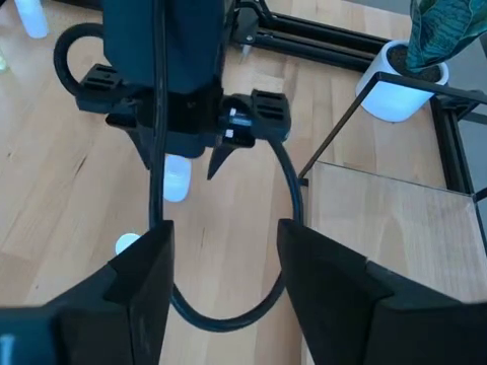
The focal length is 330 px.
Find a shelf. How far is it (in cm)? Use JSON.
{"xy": [394, 219], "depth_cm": 36.1}
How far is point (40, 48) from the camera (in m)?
0.496
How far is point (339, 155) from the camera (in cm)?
45.6
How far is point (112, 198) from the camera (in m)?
0.389
